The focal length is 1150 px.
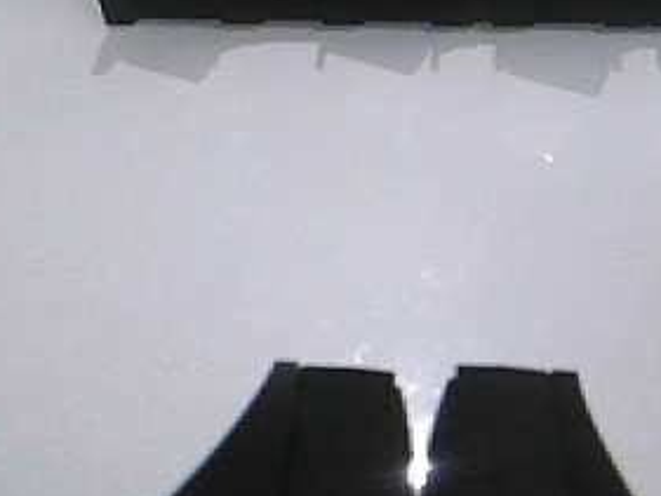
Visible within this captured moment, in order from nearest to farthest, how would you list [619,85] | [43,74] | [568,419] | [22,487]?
[568,419] → [22,487] → [619,85] → [43,74]

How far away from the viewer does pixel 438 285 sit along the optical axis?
515 mm

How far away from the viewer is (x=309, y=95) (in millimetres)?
606

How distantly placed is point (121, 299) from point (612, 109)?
260 mm

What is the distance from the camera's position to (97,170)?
585mm

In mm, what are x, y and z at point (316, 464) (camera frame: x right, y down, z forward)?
(-1, 18, 99)

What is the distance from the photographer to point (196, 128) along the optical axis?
1.963 feet

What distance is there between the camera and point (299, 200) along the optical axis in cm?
55.7

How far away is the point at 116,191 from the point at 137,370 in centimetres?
10.9

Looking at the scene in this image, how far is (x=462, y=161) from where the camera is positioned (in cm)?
56.4

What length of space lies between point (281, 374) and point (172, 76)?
0.524 metres

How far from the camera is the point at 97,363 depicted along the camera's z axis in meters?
0.508

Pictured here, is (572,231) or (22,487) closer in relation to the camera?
(22,487)

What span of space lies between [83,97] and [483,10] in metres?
0.219

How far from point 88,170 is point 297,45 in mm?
133

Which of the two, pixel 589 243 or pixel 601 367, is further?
pixel 589 243

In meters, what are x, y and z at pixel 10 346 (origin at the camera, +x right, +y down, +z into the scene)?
(-0.138, 0.042, 0.519)

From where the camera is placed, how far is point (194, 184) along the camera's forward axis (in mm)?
571

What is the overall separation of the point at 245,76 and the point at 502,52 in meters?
0.139

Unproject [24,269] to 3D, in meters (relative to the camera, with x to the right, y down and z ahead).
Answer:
(-0.140, 0.009, 0.547)

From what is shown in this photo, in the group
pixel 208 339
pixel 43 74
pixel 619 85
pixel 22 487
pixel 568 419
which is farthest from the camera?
pixel 43 74

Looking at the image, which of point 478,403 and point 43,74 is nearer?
point 478,403

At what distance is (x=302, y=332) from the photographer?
50.7 cm
